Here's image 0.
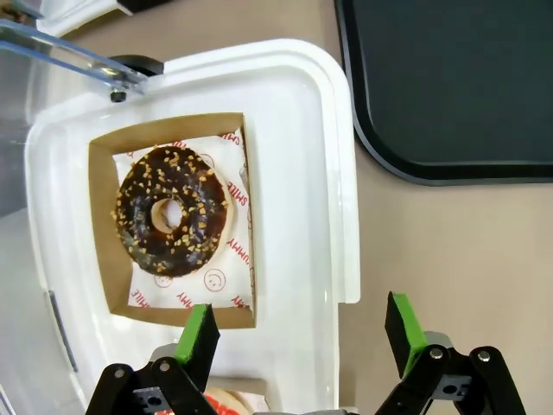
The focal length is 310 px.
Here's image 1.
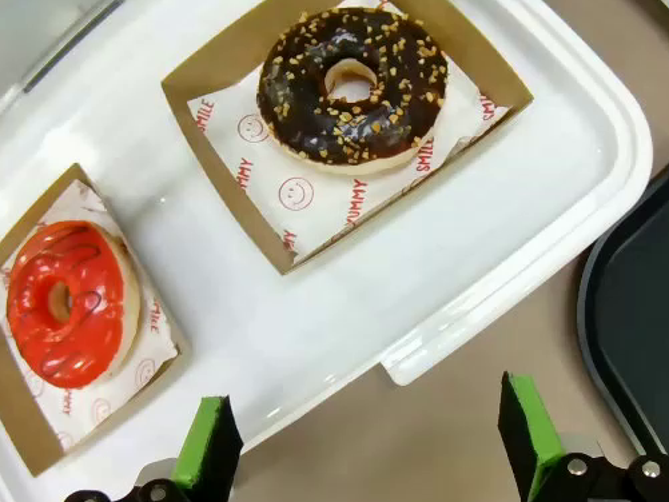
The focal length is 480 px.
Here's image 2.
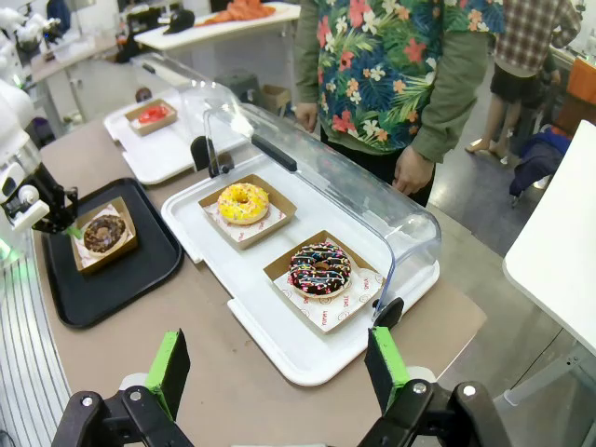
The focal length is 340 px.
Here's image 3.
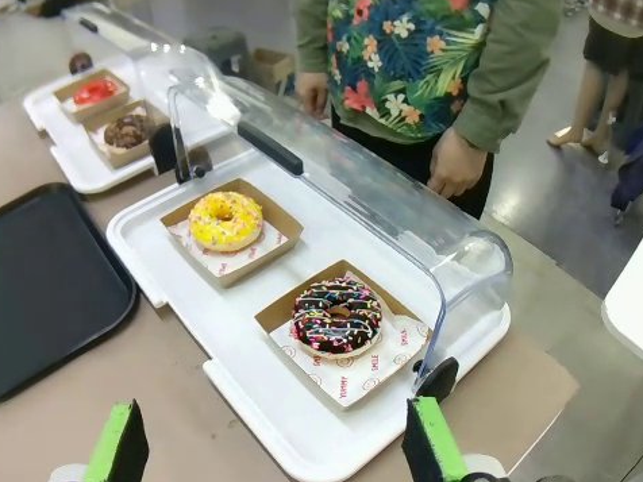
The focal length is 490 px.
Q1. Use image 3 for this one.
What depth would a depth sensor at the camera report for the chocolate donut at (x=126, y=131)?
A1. approx. 30.5 inches

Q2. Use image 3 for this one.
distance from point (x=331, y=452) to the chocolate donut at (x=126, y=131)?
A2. approx. 24.5 inches

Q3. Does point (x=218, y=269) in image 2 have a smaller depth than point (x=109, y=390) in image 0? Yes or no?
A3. no

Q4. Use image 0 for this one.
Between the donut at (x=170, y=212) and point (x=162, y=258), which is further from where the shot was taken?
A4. the donut at (x=170, y=212)

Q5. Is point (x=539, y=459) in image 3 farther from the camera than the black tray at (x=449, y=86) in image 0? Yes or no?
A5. yes

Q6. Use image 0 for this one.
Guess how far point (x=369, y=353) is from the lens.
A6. approx. 9.0 inches

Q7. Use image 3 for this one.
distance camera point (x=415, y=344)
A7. approx. 19.4 inches

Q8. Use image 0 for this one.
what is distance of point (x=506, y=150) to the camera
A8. approx. 7.6 inches

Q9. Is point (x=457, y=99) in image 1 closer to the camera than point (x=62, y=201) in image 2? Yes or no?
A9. yes

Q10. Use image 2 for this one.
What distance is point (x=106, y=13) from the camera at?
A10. approx. 99.1 inches

